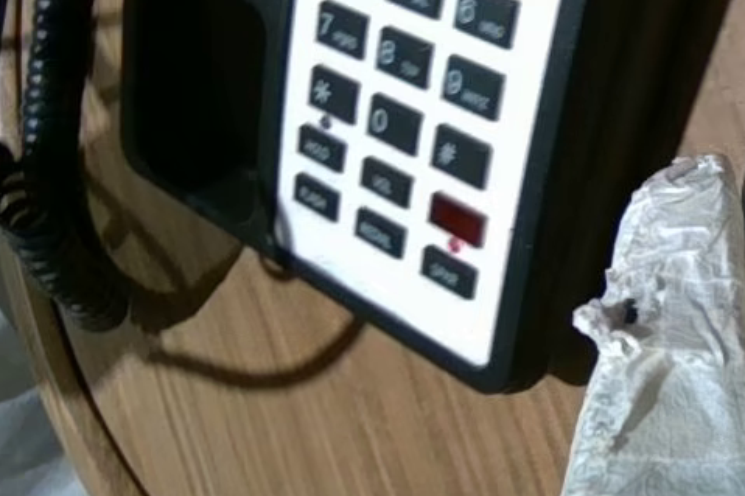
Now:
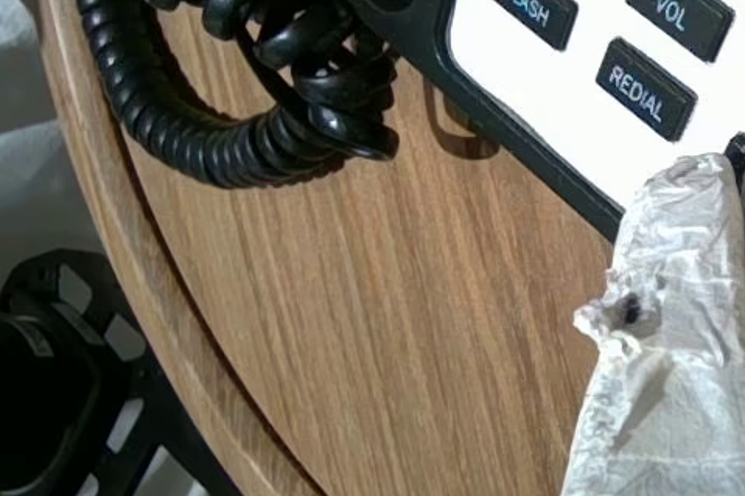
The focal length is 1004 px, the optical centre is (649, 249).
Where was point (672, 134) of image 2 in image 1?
[398, 254]
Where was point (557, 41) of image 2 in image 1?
[332, 216]
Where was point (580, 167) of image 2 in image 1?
[357, 287]
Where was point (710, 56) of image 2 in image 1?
[405, 205]
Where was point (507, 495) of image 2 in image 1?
out of view
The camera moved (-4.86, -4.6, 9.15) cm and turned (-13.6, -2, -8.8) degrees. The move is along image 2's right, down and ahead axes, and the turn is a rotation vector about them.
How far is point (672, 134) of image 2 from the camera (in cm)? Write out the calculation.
In image 1: (398, 254)
Lens distortion: small
With the camera's turn undone = (398, 254) rotated by (13.6, 2, 8.8) degrees = (448, -24)
Disparity in x = 448 - 672 = -224 px
Pixels from centre = 448 - 649 = -201 px
Depth = (focal length * move right - pixels from centre * move ahead) / disparity = (1004 * (-4.86) - (-201) * 9.15) / (-224) = (-4879.44 - (-1839.15)) / (-224) = -3040.29 / (-224) = 13.6 cm
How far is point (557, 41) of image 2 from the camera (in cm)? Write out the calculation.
In image 1: (332, 216)
Lens distortion: small
With the camera's turn undone = (332, 216) rotated by (13.6, 2, 8.8) degrees = (385, -75)
Disparity in x = 385 - 557 = -172 px
Pixels from centre = 385 - 649 = -264 px
Depth = (focal length * move right - pixels from centre * move ahead) / disparity = (1004 * (-4.86) - (-264) * 9.15) / (-172) = (-4879.44 - (-2415.6)) / (-172) = -2463.84 / (-172) = 14.3 cm
